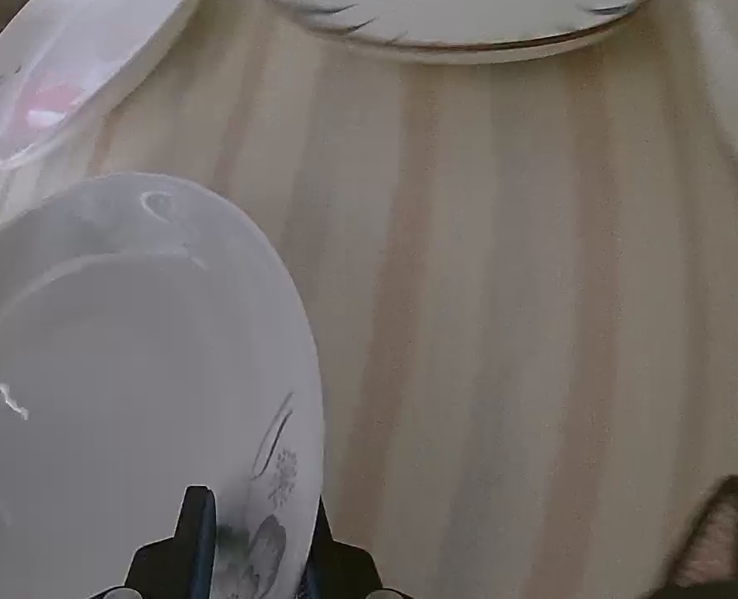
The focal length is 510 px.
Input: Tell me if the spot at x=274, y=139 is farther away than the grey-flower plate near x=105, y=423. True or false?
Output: true
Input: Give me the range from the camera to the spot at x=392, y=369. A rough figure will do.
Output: 6 in
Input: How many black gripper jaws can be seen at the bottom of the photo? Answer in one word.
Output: Two
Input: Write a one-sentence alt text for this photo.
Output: A black gripper holds the rim of a white dish with a grey floral design over a striped cloth, with other dishes nearby.
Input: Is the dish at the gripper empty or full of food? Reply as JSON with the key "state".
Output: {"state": "empty"}
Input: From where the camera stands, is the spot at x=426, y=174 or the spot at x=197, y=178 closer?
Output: the spot at x=426, y=174
